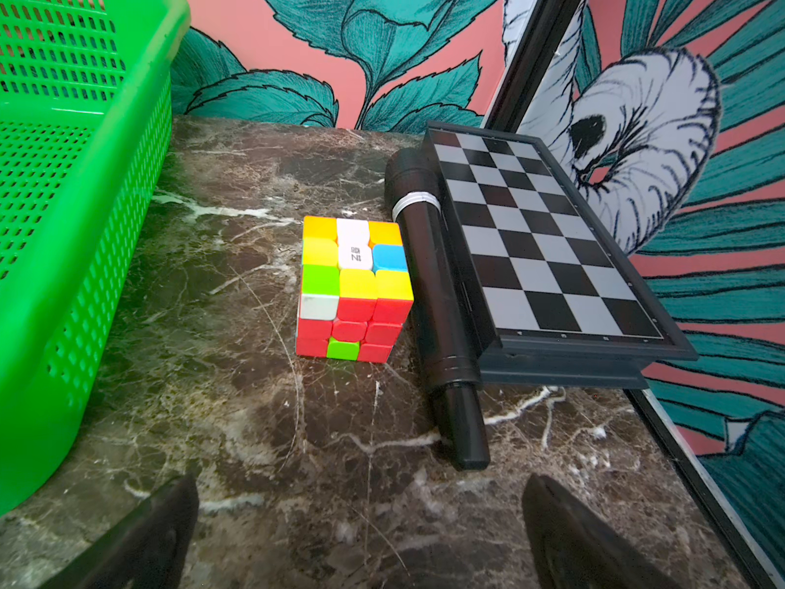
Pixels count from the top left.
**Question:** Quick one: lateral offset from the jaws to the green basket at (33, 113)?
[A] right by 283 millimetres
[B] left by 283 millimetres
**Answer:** B

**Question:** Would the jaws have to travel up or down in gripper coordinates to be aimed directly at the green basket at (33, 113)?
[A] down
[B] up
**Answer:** B

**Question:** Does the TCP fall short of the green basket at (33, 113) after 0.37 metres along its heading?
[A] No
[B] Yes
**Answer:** A

